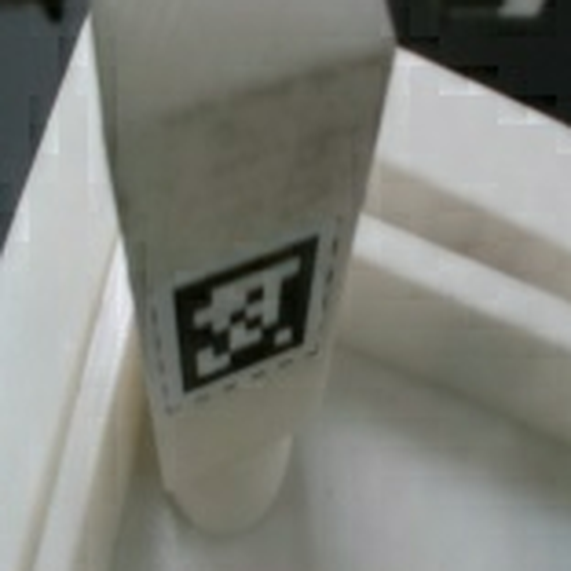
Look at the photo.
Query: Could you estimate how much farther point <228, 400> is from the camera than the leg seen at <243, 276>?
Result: roughly 0.8 inches
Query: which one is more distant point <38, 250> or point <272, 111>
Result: point <38, 250>
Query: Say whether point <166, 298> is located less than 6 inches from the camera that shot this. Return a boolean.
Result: true
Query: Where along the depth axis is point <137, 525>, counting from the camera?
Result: roughly 5.3 inches
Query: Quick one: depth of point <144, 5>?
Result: roughly 2.4 inches
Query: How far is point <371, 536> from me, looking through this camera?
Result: roughly 5.5 inches
